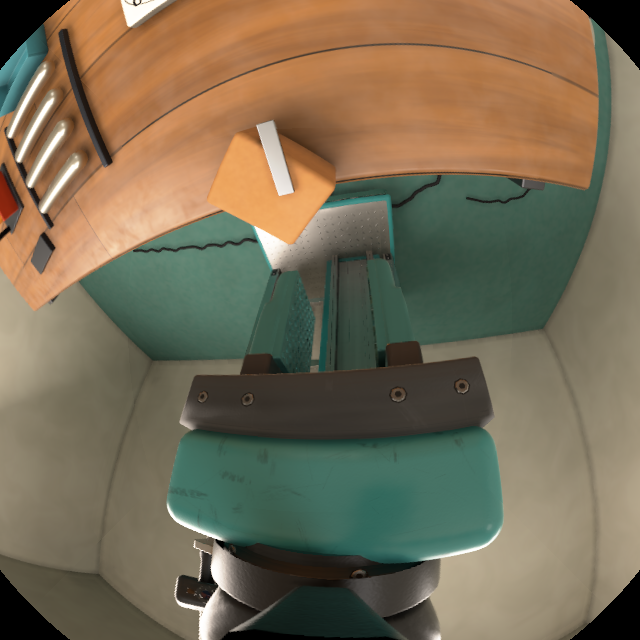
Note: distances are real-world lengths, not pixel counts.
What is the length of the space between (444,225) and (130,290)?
6.671 feet

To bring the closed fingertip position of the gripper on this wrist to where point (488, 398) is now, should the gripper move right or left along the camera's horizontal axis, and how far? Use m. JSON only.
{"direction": "right", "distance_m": 0.034}

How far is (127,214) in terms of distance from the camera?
0.808ft

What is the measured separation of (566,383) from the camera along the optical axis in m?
1.085

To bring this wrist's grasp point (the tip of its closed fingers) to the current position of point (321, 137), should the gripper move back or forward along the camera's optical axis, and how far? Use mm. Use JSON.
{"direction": "forward", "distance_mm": 59}

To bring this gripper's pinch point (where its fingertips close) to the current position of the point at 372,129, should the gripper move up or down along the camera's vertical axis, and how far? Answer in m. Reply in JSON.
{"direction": "up", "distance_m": 0.165}

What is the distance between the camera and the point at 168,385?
193.4 cm

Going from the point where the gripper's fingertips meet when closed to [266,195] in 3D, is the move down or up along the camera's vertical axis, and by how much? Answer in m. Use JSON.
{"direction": "up", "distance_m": 0.084}

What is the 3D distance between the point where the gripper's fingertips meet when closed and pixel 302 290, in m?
0.020

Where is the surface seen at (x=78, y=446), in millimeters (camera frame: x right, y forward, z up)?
(-1998, 1109, -1047)

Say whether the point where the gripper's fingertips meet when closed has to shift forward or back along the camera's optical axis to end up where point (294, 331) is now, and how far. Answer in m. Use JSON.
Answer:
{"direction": "back", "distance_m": 0.025}

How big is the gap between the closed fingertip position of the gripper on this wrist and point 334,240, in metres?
0.870

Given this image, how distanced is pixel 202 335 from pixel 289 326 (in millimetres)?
1889

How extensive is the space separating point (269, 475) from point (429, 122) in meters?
0.279

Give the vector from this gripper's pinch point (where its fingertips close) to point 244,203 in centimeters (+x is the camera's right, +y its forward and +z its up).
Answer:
(-7.2, 4.9, 8.1)

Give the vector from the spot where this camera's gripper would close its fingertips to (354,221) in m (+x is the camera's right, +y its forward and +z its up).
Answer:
(0.121, 0.742, 0.359)

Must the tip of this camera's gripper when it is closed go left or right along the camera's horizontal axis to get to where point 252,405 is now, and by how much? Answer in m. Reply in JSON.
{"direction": "left", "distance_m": 0.030}

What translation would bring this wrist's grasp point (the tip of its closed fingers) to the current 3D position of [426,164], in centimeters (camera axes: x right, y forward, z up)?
(9.8, 6.7, 14.3)

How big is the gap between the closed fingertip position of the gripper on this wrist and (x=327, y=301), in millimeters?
716

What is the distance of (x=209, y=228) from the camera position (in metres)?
1.067
